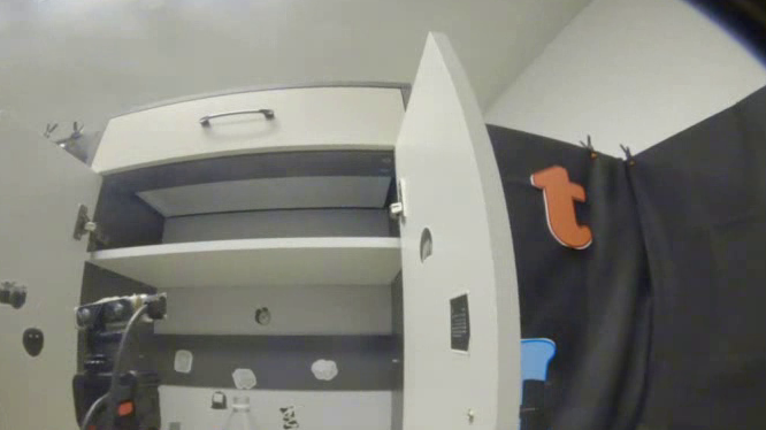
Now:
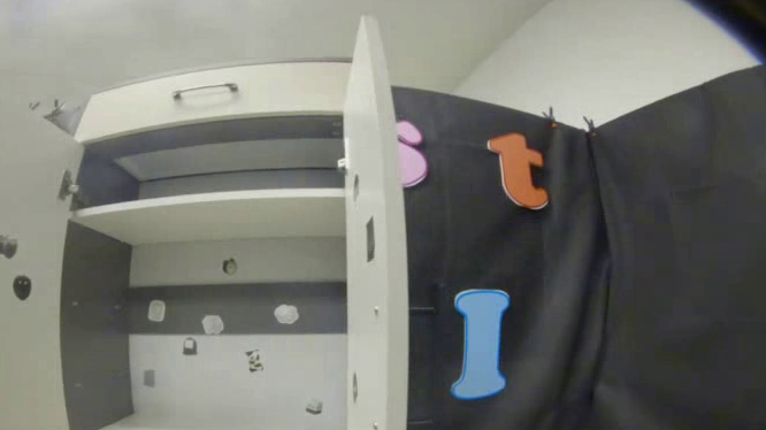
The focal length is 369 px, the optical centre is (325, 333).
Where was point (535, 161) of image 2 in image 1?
[578, 196]
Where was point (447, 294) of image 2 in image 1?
hidden
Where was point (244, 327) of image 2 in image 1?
[278, 382]
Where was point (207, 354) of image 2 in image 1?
[237, 409]
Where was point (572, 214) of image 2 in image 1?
[615, 252]
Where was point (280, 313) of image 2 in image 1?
[317, 368]
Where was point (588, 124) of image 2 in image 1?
[625, 153]
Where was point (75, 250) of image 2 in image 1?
[93, 294]
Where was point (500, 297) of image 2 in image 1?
[547, 345]
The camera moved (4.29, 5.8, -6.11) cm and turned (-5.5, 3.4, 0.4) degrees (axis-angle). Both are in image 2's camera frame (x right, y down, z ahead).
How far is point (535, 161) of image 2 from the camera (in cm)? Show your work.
Match in image 1: (578, 196)
Lens distortion: too large to triangulate
Depth ≈ 88.8 cm
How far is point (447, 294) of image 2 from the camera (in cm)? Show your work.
Match in image 1: hidden, so can't triangulate
Depth ≈ 90.8 cm
